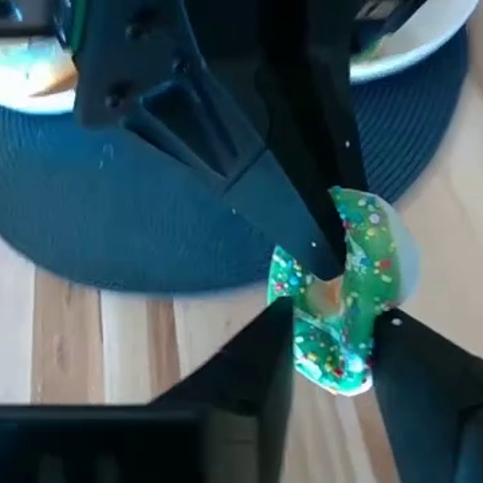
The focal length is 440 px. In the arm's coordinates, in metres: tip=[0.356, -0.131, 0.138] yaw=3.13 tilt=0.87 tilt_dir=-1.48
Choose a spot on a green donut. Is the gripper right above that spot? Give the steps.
Green donut: at (346, 290)
Going straight down, the gripper lands at: (339, 323)
Offset right in the picture ≈ 0.002 m
Offset up in the picture ≈ 0.007 m
Picture right, in the arm's axes = (cos(yaw), sin(yaw)) = (cos(3.13), sin(3.13)) = (-1.000, 0.012)
Picture up, in the arm's axes = (-sin(yaw), cos(yaw)) = (-0.012, -1.000)
Move = offset right × picture right + offset up × picture up = 0.002 × (-1.000, 0.012) + 0.007 × (-0.012, -1.000) = (-0.002, -0.007) m
New position = tip + move = (0.356, -0.131) + (-0.002, -0.007) = (0.354, -0.138) m
Distance to move = √((-0.002)² + (-0.007)²) = 0.007 m
Lined up (within 0.02 m)? 0.007 < 0.02, so yes
